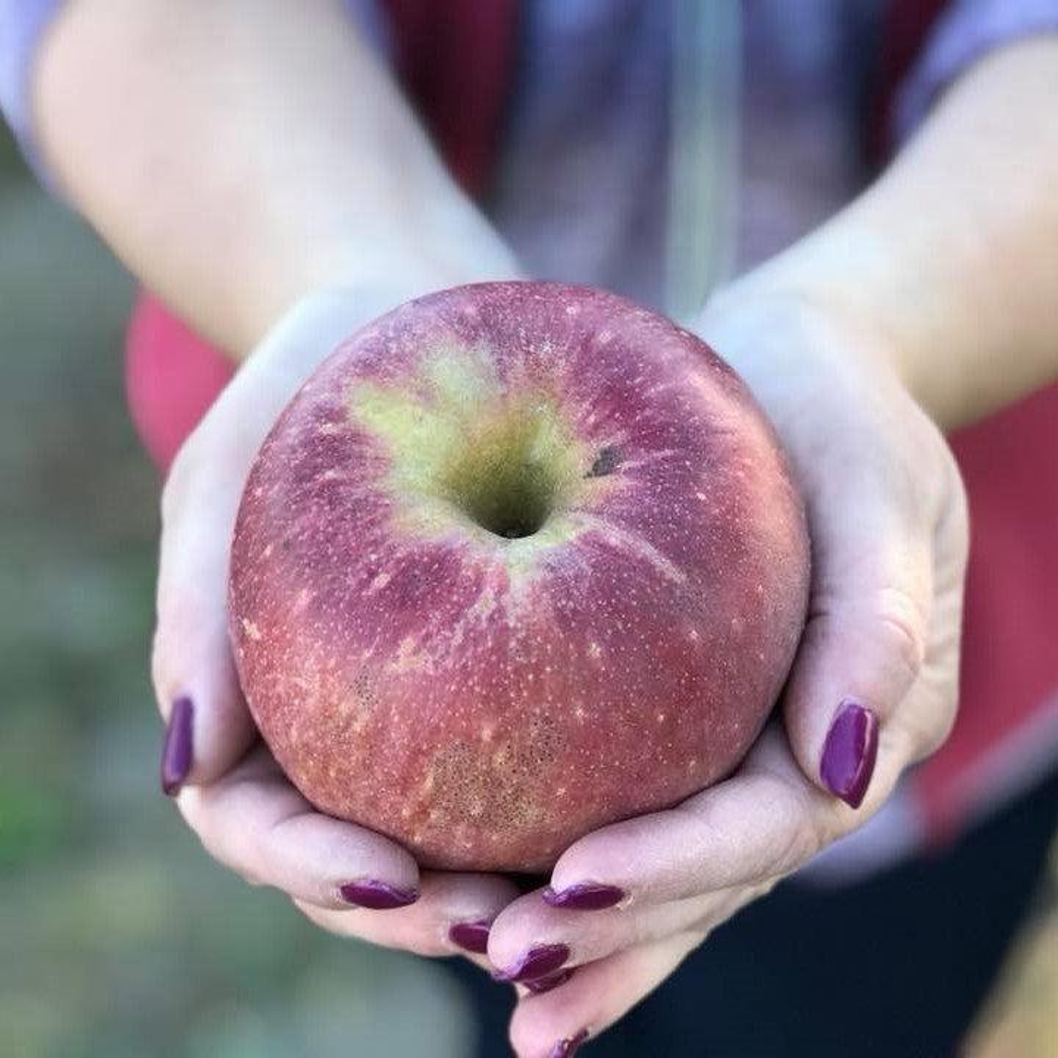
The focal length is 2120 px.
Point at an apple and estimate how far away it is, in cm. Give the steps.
Pixel: (516, 573)
Edge pixels: (309, 798), (714, 357)
Size in pixels = √((714 - 309)² + (798 - 357)²) = 599 px
True size ≈ 10.2 cm
Distance = focal length · true size / size in pixels = 2120 · 10.2 / 599 = 36.1 cm
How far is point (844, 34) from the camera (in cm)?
44.8
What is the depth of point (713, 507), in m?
0.361
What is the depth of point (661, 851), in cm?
35.7
